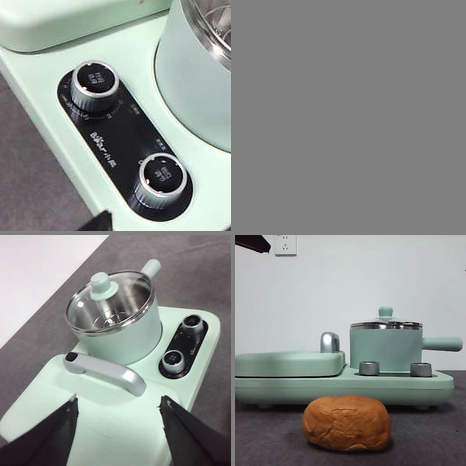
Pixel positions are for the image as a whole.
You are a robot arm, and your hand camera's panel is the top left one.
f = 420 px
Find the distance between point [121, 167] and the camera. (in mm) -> 289 millimeters
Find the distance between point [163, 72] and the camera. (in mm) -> 321 millimeters
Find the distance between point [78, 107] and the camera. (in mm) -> 308 millimeters
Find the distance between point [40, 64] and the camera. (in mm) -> 326 millimeters
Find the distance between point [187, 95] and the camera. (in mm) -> 297 millimeters
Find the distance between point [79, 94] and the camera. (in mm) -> 299 millimeters
